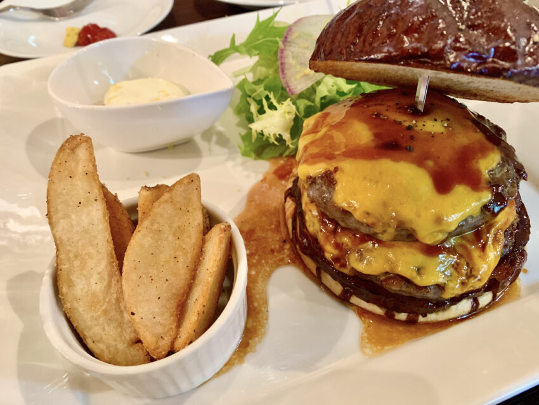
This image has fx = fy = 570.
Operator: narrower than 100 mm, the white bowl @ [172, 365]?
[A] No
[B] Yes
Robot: B
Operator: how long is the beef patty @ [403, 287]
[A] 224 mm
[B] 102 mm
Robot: B
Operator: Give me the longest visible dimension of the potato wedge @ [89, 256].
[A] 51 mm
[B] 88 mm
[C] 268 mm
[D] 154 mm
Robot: B
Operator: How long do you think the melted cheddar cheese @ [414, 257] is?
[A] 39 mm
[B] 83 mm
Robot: B
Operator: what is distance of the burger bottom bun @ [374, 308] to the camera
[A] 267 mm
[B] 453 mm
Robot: A
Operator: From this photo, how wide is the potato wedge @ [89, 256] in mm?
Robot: 23 mm
